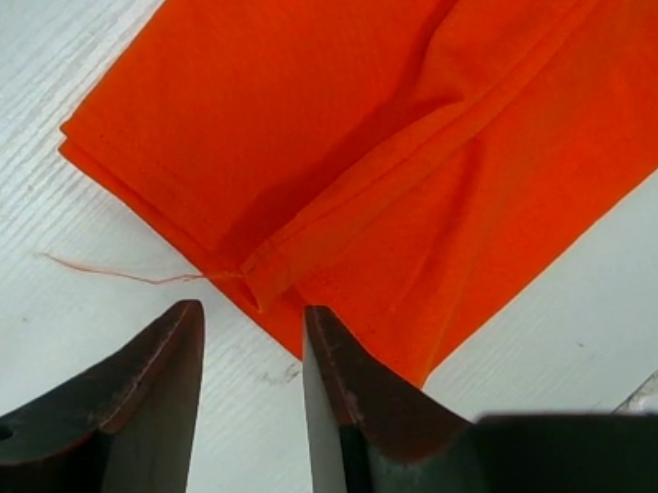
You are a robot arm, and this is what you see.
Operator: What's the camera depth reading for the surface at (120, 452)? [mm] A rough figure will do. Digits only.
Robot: 82
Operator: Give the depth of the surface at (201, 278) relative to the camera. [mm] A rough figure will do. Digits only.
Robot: 280
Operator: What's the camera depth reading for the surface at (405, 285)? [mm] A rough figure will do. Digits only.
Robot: 285
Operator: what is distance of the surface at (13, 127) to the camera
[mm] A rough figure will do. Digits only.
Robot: 251
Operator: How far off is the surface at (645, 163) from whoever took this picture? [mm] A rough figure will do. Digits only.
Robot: 308
